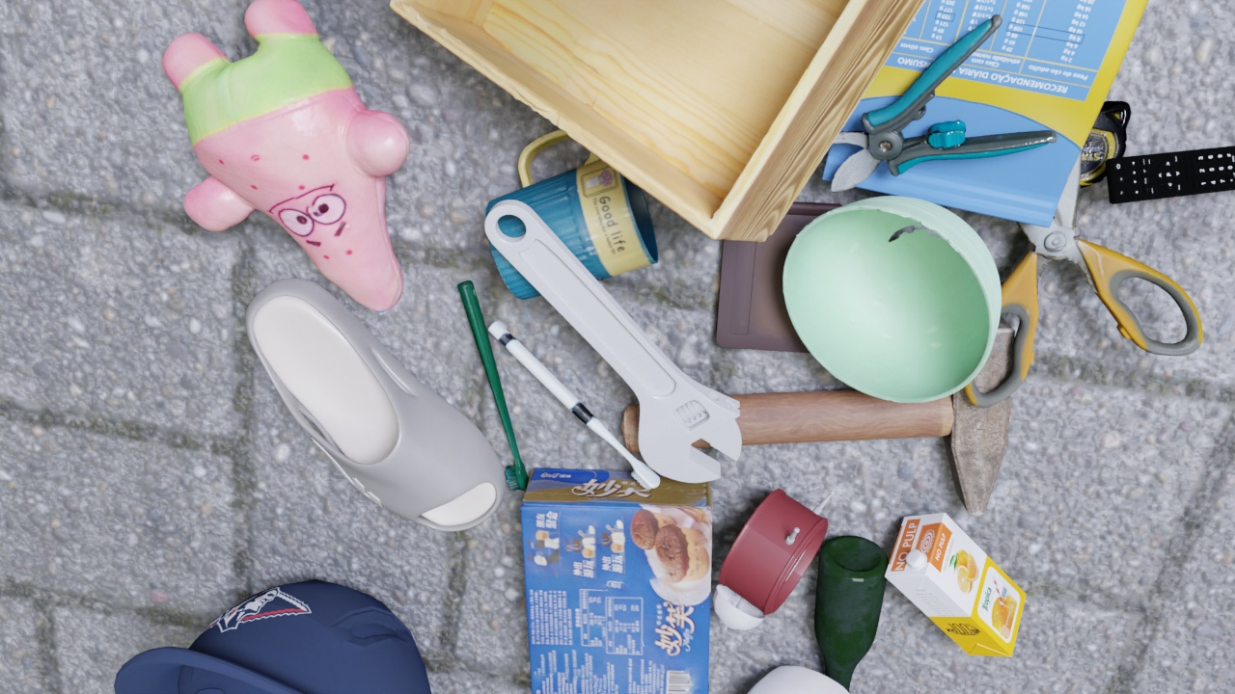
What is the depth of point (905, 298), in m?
0.58
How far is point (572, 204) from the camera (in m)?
0.61
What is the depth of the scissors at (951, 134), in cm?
54.8
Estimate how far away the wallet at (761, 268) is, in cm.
67.8
